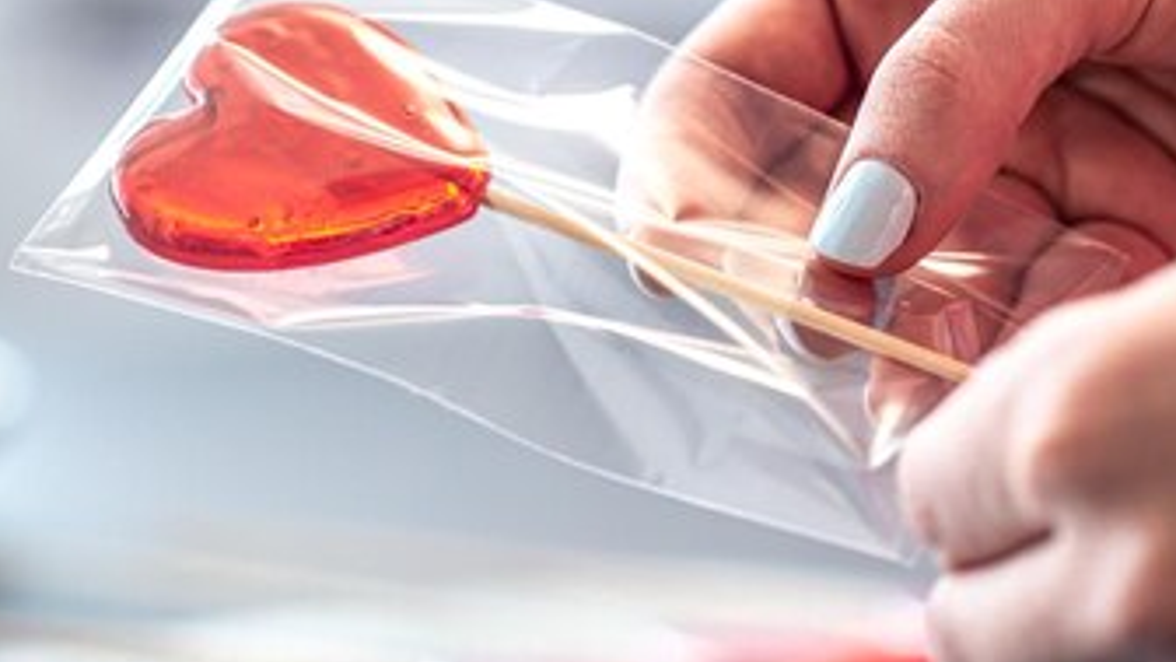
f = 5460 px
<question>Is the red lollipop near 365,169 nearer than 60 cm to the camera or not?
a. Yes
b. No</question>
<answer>b</answer>
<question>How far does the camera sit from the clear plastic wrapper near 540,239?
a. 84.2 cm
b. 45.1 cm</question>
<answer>a</answer>
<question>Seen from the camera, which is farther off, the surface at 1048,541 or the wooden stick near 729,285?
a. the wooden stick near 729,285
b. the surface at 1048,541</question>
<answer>a</answer>
